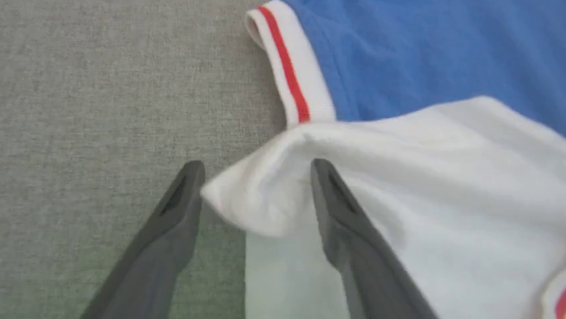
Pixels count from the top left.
Between the spot at pixel (15,1) and the spot at pixel (373,281), the lens is nearest to the spot at pixel (373,281).
The spot at pixel (146,111) has a depth from the camera of 123 millimetres.
The spot at pixel (46,214) has a depth from the camera of 103 millimetres.
Of the spot at pixel (113,210) and the spot at pixel (523,237), the shallower in depth is the spot at pixel (113,210).
Measured from the camera, the spot at pixel (36,240) is 99 millimetres away.
The vector from the spot at pixel (36,240) to the spot at pixel (373,281) has a length of 105 millimetres.
